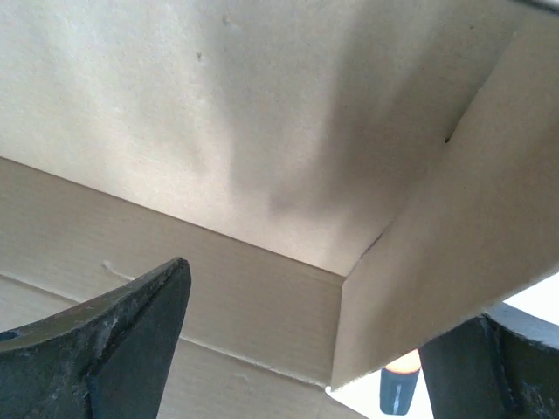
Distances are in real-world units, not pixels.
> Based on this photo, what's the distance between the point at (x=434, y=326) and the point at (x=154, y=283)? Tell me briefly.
Looks like 3.2 inches.
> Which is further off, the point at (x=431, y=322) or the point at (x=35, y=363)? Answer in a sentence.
The more distant is the point at (x=431, y=322).
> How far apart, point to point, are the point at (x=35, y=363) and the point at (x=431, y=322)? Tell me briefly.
3.5 inches
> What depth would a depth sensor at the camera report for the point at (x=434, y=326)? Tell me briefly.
About 3.8 inches.
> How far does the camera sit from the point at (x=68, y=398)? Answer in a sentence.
It's roughly 2.9 inches from the lens.
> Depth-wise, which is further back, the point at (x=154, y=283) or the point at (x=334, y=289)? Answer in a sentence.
The farther one is the point at (x=334, y=289).
